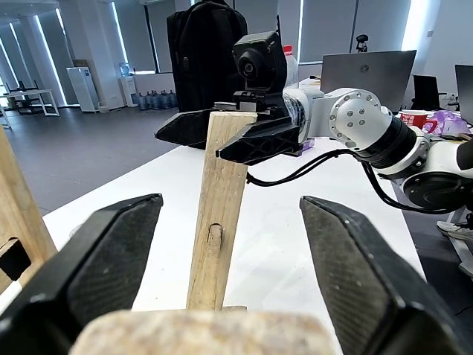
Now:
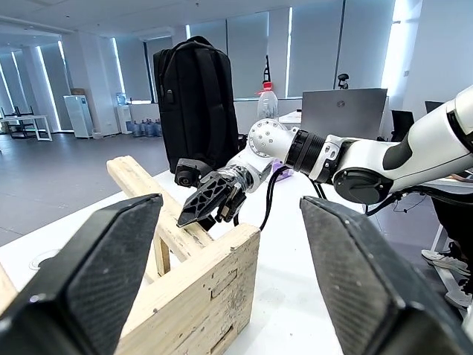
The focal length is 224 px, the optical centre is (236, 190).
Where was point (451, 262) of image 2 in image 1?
[467, 233]
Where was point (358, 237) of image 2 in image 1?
on the gripper
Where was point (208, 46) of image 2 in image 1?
[224, 6]
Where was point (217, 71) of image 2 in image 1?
[234, 34]
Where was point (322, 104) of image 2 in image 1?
[344, 69]
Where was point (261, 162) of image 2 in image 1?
moved
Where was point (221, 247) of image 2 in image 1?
moved
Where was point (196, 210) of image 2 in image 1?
moved
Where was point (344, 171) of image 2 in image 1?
moved
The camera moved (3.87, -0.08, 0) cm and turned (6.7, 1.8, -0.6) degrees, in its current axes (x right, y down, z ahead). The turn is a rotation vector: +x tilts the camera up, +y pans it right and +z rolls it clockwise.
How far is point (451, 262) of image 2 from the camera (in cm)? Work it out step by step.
In image 1: (467, 233)
Lens distortion: small
With the camera's turn undone = (467, 233) rotated by (-6.7, -1.8, 0.6) degrees = (459, 261)
Disparity in x = 459 - 451 = 8 px, too small to triangulate
Estimated depth: about 111.9 cm
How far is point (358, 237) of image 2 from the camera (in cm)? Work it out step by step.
In image 1: it moves with the camera, so can't triangulate
Estimated depth: about 6.9 cm
